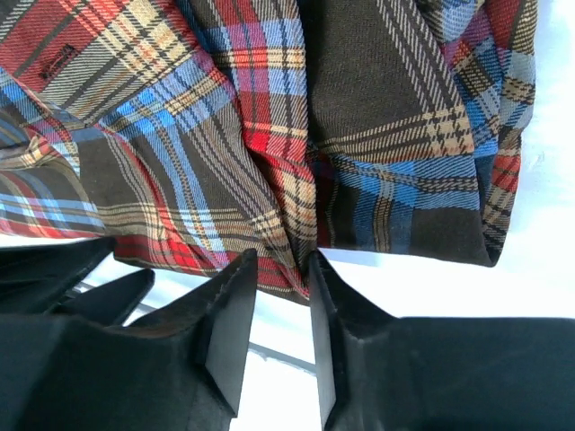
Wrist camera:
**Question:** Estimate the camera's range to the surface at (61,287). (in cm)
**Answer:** 19.7

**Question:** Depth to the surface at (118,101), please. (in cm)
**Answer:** 13.5

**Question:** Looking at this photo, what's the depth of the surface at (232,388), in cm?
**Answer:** 10.6

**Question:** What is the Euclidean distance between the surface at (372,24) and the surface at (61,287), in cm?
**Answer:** 20.6

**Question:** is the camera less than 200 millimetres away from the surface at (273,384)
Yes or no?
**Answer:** no

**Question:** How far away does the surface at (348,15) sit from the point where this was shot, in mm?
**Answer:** 94

